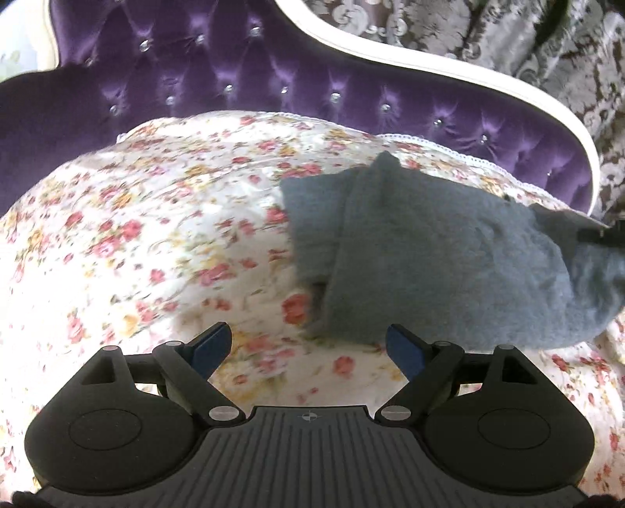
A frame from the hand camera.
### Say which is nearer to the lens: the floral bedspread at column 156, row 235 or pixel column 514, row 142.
The floral bedspread at column 156, row 235

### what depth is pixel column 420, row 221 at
269 millimetres

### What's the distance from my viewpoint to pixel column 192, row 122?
380 millimetres

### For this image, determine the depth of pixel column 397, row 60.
397 millimetres

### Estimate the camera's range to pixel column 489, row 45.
332 millimetres

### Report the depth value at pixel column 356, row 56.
404 millimetres

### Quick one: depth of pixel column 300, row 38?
389 millimetres

